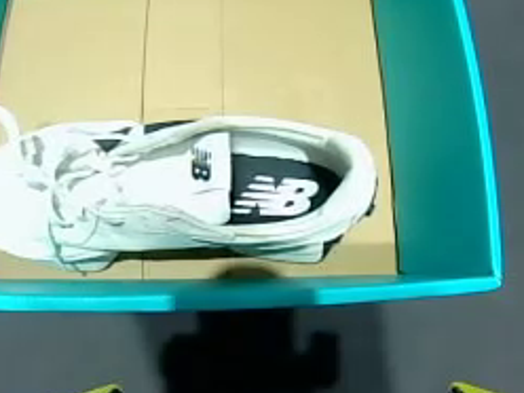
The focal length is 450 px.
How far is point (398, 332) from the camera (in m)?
0.372
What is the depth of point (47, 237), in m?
0.249
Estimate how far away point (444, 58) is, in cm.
27.2
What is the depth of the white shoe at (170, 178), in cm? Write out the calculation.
True span: about 7.3 cm
Edges: (168, 252), (173, 123)
Apparent span = sqrt((173 - 168)^2 + (252 - 123)^2) = 129 px
Depth = focal length * true span / apparent span = 450 * 7.3 / 129 = 25.5 cm
